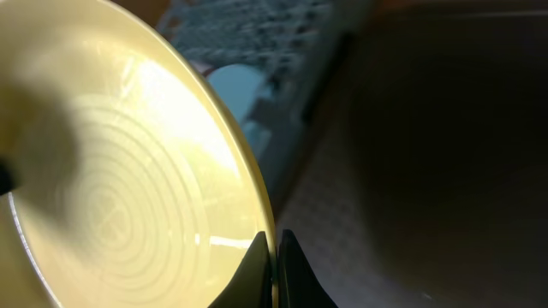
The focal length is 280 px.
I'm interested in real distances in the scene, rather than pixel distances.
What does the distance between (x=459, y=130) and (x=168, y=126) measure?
267 mm

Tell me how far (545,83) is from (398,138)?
12.5 centimetres

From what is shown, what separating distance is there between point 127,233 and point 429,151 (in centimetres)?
27.3

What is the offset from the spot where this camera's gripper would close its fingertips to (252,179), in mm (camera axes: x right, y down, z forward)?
(-8, -24, 20)

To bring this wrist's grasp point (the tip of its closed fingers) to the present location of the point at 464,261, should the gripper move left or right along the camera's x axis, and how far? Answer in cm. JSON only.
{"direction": "right", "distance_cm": 16.1}

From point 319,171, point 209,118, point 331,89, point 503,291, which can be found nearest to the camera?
point 209,118

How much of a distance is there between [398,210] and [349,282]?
0.089 meters

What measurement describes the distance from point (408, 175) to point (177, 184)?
0.775 ft

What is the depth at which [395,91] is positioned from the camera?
32.4 centimetres

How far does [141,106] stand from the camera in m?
0.136

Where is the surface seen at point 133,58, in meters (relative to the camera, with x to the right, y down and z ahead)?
(-0.066, -0.045, 0.132)

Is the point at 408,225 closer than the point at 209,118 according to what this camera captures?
No

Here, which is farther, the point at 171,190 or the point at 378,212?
the point at 378,212

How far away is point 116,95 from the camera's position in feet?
0.460

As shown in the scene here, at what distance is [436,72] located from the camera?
0.986 feet

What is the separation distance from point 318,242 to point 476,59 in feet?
0.834

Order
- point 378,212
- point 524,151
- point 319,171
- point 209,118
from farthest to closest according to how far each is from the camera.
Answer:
point 319,171 > point 378,212 > point 524,151 > point 209,118

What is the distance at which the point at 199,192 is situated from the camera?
13.1cm

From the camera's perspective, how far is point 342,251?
0.969ft

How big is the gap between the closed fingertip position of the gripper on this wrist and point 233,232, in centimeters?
3.3

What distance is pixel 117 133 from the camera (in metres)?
0.145

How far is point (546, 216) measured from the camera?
0.209m

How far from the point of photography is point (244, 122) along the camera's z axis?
1.083 ft

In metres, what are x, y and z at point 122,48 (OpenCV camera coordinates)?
(-0.072, -0.050, 0.133)

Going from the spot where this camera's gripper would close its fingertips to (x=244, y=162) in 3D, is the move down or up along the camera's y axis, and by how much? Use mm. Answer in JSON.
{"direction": "up", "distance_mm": 31}

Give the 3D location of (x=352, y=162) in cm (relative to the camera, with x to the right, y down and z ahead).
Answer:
(9.5, 1.1, 32.6)

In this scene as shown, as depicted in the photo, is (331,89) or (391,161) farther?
(331,89)
